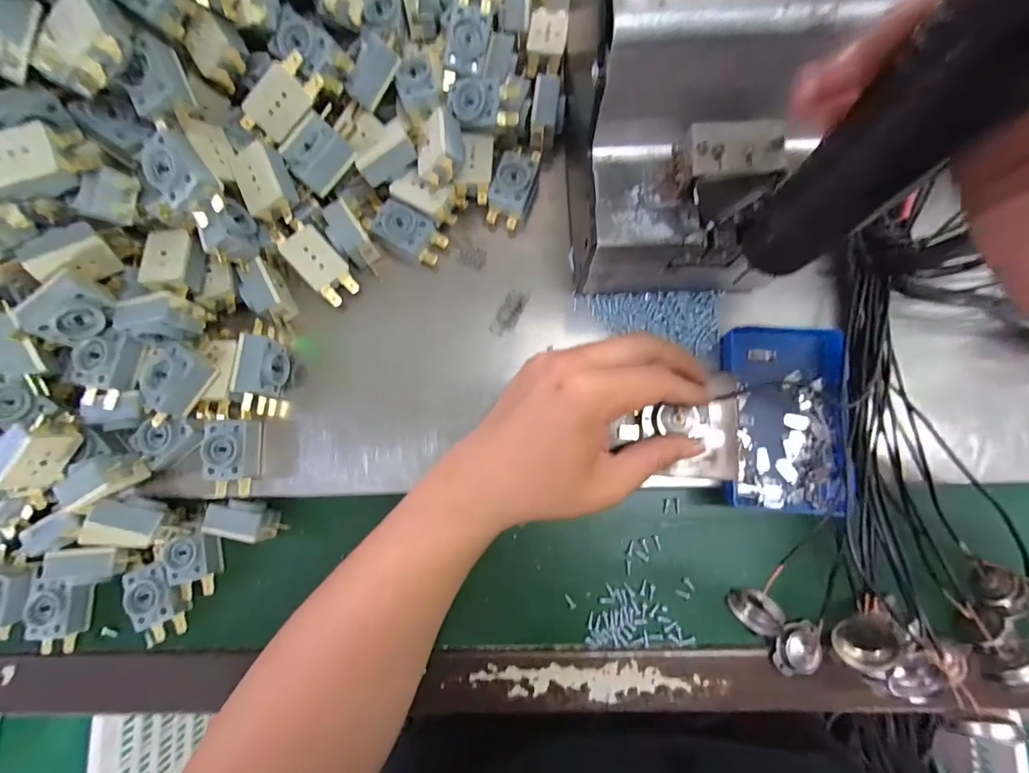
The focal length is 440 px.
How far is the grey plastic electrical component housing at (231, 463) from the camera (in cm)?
28.0
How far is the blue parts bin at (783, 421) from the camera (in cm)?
28.8
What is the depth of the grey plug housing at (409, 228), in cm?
30.5
